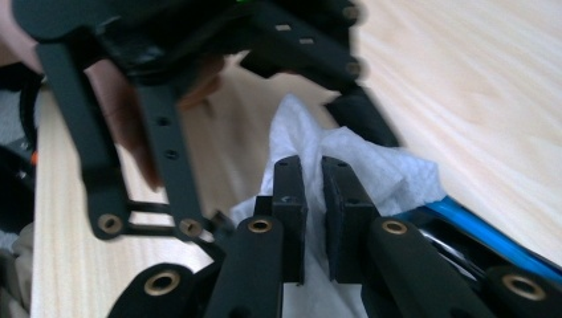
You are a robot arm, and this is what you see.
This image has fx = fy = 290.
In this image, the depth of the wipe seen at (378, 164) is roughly 8.9 centimeters.
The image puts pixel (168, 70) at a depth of 8.8 centimeters.
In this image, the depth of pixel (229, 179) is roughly 15.3 centimeters.
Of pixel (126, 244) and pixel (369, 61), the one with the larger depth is pixel (369, 61).
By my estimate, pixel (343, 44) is 11.4 centimeters from the camera.
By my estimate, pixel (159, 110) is 8.6 centimeters from the camera.
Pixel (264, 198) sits 8.8 centimeters from the camera.
